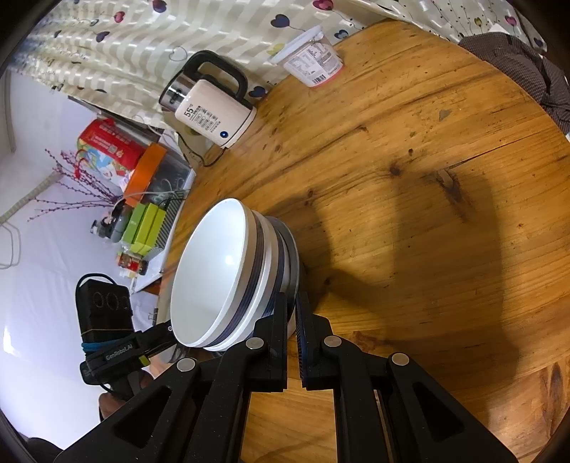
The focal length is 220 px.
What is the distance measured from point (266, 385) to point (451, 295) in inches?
4.29

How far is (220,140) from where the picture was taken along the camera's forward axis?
50.7 cm

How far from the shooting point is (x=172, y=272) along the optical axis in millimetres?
474

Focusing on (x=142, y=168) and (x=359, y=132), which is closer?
(x=359, y=132)

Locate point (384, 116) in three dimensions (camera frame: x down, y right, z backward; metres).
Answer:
(-0.130, 0.103, -0.182)

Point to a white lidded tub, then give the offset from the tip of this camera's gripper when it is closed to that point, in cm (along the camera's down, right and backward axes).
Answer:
[314,61], offset (-33.1, 4.7, -13.5)

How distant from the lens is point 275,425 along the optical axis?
137 mm

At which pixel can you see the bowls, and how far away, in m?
[210,271], 0.179 m

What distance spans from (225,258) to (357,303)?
0.111 m

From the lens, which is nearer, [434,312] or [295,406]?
[434,312]

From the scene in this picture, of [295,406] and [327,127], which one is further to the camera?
[327,127]

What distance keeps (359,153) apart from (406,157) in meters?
0.052

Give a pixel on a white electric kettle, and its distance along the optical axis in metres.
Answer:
(210, 110), 0.433 metres

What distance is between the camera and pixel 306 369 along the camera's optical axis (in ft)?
0.218

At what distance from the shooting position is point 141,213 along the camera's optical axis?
2.141 ft

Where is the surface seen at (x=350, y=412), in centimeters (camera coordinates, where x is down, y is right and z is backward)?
(4.4, 1.7, -4.2)

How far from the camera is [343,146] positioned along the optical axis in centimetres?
21.1

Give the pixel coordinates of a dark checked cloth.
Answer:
(527,68)

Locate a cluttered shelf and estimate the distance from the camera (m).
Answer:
(143, 214), 0.657 m

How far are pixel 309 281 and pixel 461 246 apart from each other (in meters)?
0.120

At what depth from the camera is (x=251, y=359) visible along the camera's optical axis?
0.071 m

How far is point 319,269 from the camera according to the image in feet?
0.577
